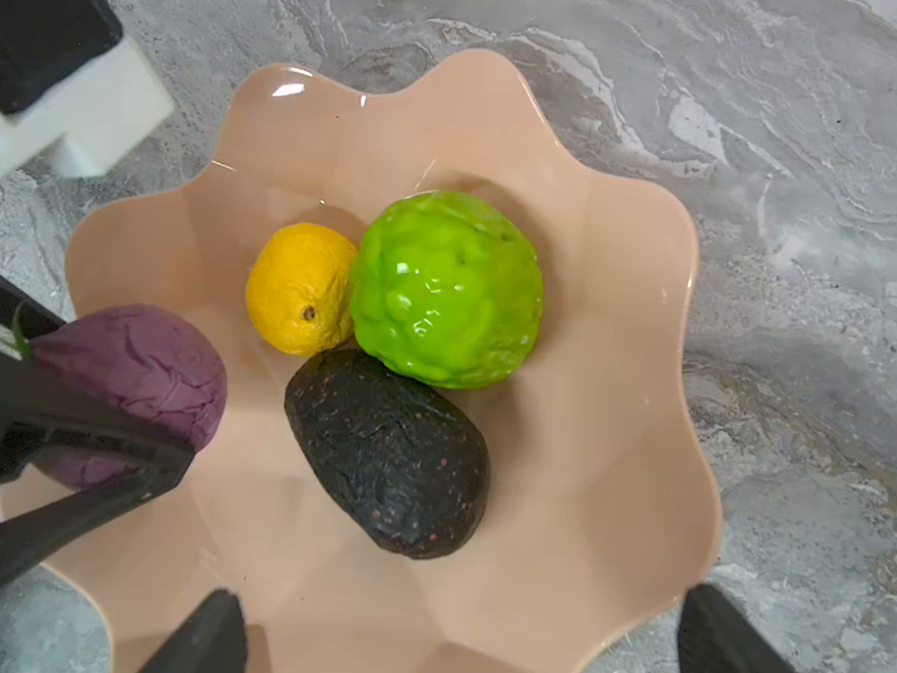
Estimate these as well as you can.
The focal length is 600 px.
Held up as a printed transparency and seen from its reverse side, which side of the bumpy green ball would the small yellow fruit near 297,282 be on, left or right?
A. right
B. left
A. right
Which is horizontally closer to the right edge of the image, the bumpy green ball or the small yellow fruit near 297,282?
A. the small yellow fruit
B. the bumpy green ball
B. the bumpy green ball
